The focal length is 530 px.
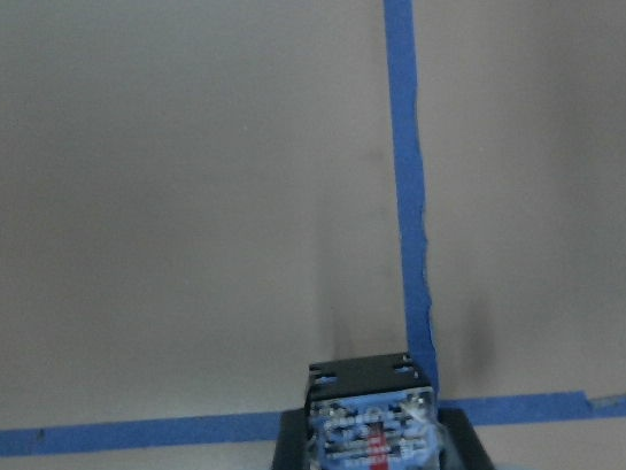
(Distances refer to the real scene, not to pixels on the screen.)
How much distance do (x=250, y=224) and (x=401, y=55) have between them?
0.078 m

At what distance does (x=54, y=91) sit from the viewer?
196 millimetres

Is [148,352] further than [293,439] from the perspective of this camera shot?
Yes

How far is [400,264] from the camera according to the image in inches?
7.21

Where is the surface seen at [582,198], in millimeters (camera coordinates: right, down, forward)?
(92, -13, 178)

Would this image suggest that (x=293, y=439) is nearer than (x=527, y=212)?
Yes

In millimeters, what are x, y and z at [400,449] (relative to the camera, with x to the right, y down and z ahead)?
(24, 59, 145)

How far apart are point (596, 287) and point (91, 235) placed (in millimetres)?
177

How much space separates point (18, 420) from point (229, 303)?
8.8 cm

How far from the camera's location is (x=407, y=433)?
0.478ft

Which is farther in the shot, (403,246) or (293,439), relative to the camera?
(403,246)

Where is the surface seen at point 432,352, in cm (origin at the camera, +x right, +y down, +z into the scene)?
(4.1, 4.0, 18.1)

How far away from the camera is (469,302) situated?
0.594ft

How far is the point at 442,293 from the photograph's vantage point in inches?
7.15

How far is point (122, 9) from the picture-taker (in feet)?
0.638

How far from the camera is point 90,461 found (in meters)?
0.191

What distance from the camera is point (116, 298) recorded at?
192mm

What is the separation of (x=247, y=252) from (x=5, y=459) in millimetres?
117

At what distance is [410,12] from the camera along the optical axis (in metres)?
0.185

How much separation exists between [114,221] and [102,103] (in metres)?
0.042

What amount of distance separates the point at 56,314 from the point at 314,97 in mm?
120
